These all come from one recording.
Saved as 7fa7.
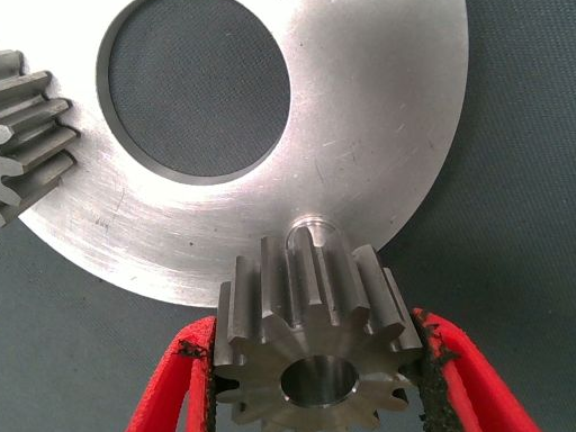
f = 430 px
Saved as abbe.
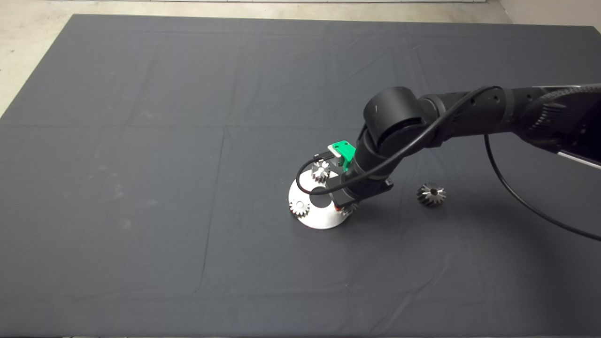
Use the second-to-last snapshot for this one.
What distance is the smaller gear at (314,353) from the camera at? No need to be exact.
Approximately 82 mm
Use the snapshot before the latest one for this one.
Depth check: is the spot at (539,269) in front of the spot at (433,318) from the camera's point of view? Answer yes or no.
No
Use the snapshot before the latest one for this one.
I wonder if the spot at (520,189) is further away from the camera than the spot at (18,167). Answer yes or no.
Yes
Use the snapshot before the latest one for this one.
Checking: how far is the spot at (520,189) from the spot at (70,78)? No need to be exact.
Approximately 128 mm
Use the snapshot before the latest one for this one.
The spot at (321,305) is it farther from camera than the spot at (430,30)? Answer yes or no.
No
